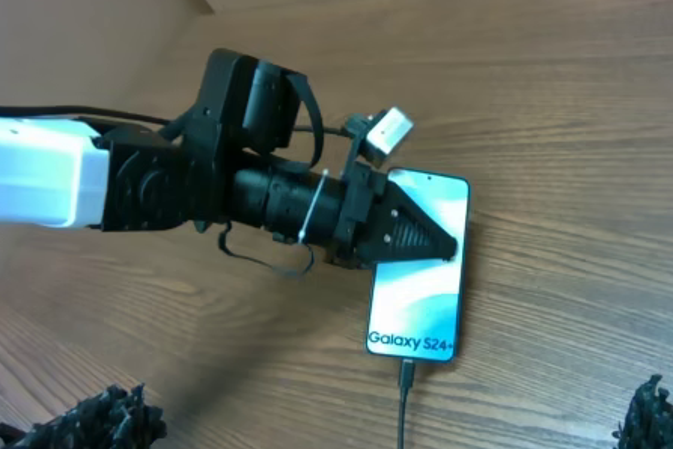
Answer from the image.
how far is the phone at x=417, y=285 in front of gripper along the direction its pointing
11.0 inches
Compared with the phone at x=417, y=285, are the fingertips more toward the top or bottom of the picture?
bottom
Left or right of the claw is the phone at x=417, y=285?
right
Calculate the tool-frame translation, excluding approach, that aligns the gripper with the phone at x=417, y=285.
right: 0.9 inches / down: 5.2 inches
